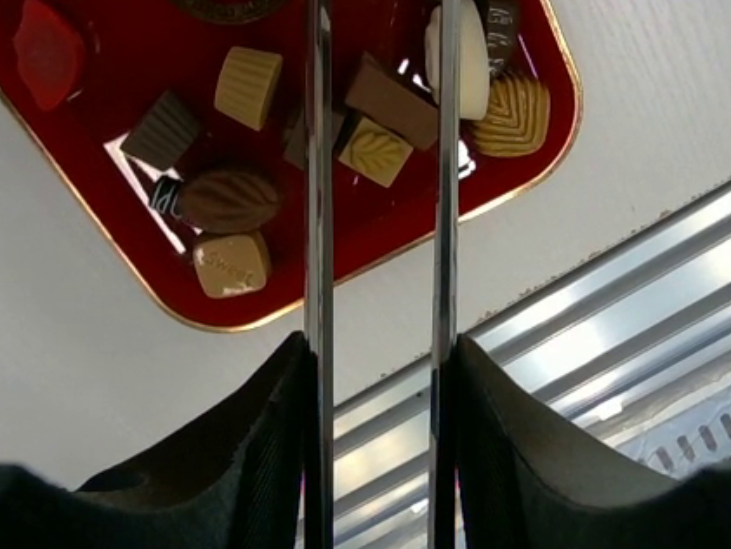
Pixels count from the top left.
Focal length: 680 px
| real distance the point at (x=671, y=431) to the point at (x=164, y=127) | 10 inches |
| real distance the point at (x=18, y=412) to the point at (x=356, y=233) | 6 inches |
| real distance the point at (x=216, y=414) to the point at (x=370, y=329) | 7 inches |
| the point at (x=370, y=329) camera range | 11 inches |
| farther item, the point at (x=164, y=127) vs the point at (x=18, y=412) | The point at (x=18, y=412) |
